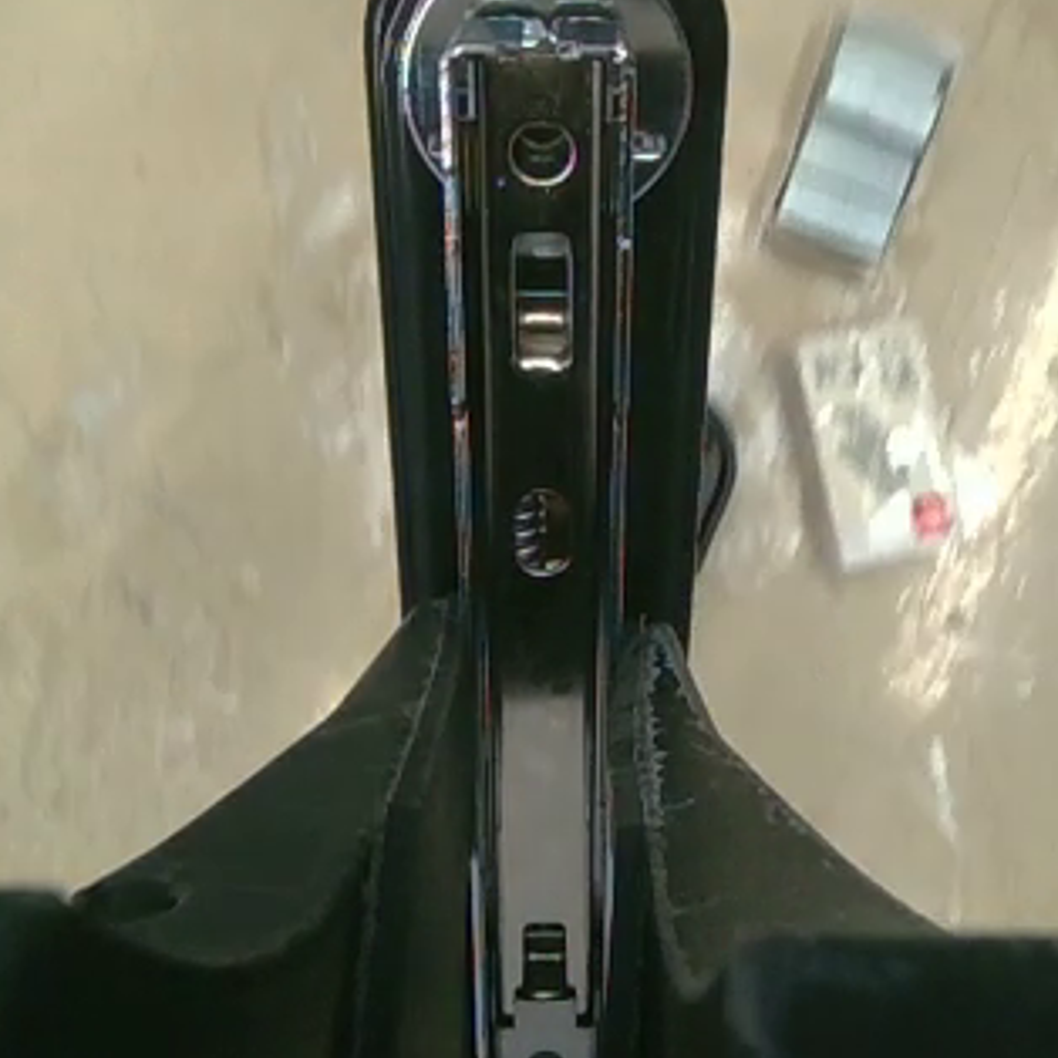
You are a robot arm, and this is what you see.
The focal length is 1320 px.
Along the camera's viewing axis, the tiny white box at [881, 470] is 30.5 centimeters out.
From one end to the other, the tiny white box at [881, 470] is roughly 5.5 centimeters.
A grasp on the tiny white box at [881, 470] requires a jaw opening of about 3.1 centimeters.
